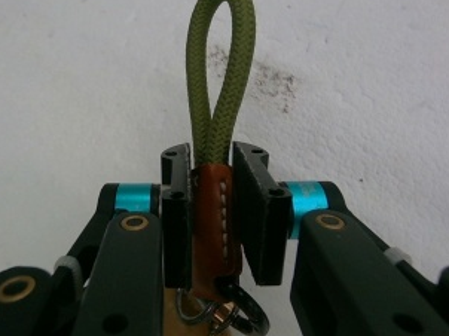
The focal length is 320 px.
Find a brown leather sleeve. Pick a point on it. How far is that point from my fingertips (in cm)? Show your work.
Where the fingertips would meet: pixel (203, 177), depth ≈ 11.2 cm
Brown leather sleeve: pixel (216, 247), depth ≈ 9.3 cm
Forward = object depth - fingertip depth = 9.3 - 11.2 = -1.9 cm
Right of the fingertips ≈ 0.2 cm
Down from the fingertips ≈ 1.9 cm
Total distance = sqrt(forward^2 + right^2 + down^2) = sqrt((-1.9)^2 + 0.2^2 + 1.9^2) = 2.7 cm
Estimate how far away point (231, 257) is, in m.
0.093
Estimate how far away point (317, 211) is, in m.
0.074
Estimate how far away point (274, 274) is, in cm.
8.2
